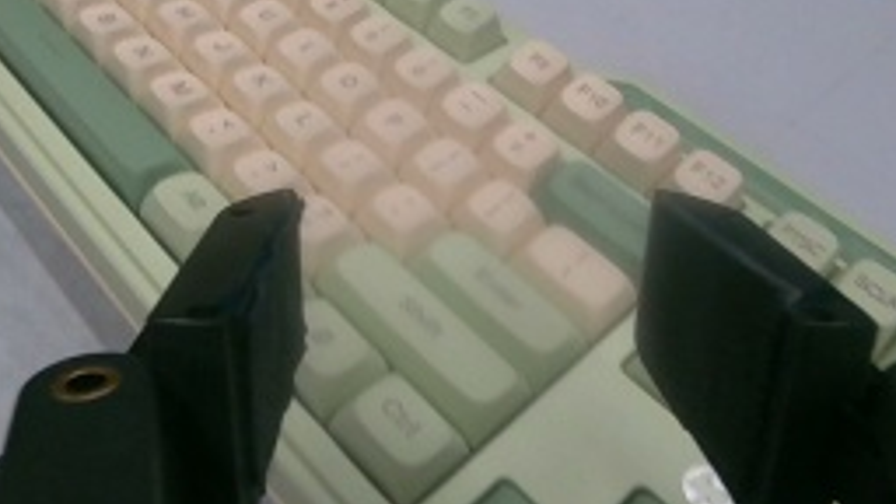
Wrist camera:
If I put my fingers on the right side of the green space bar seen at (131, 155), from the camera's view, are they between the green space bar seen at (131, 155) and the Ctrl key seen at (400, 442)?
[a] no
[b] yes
[b] yes
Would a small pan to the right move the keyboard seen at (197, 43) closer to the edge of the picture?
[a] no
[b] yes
[b] yes
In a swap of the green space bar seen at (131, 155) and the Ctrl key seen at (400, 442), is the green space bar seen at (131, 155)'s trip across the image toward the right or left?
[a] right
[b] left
[a] right
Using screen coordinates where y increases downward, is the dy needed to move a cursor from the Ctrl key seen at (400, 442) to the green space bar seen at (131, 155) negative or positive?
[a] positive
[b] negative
[b] negative
